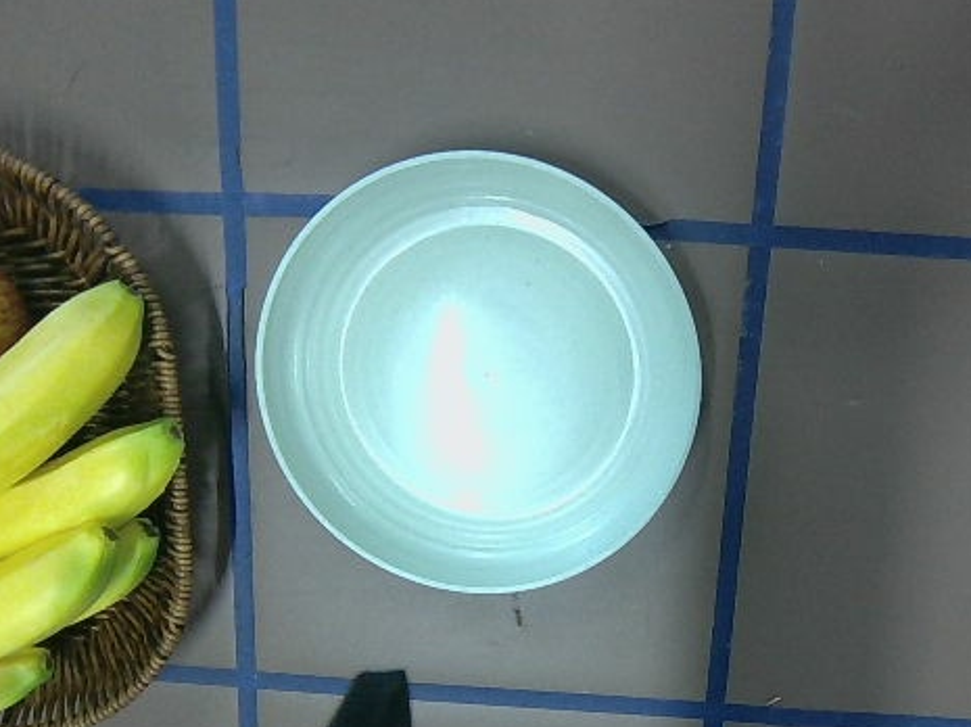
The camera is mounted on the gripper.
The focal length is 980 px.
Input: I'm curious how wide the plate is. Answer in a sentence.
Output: Measured across, the plate comes to 0.197m.
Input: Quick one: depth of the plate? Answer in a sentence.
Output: Seen from the camera, the plate lies at a depth of 0.446m.
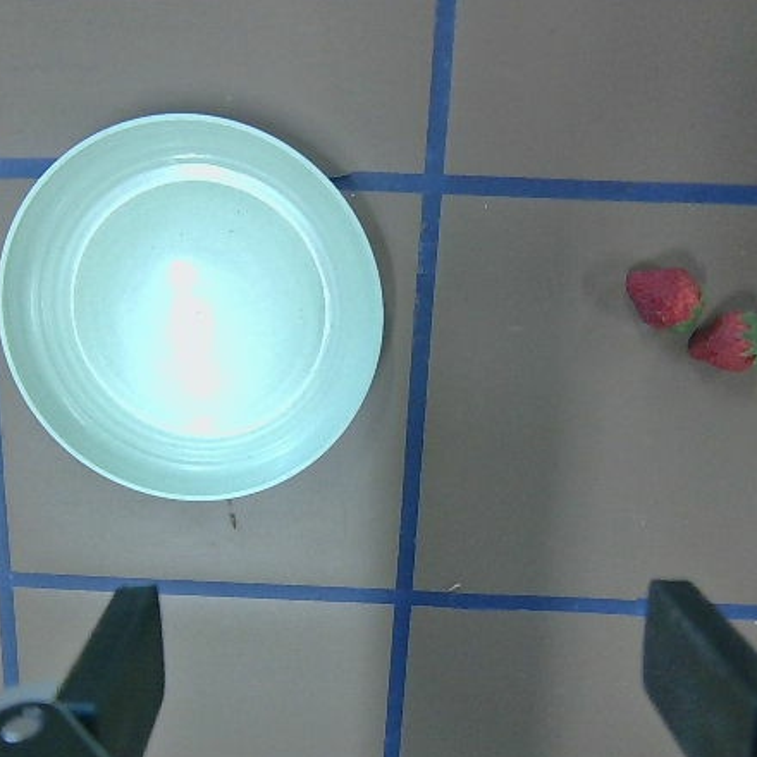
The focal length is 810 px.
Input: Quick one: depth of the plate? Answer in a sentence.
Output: Seen from the camera, the plate lies at a depth of 0.426m.
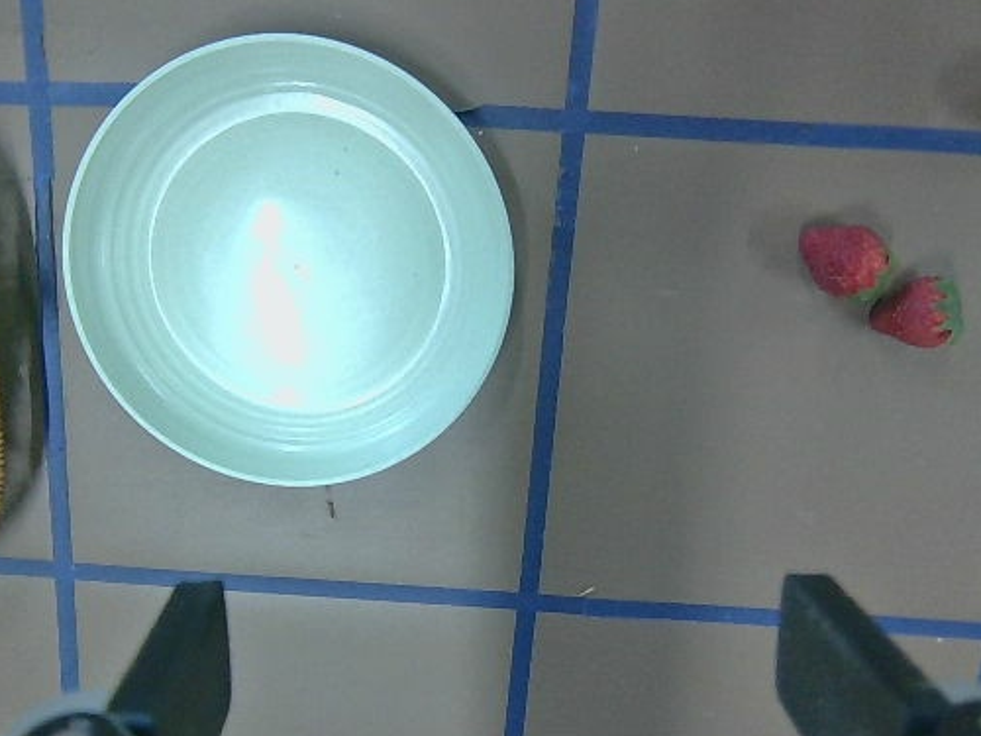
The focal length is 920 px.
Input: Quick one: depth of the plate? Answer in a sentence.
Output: Seen from the camera, the plate lies at a depth of 0.413m.
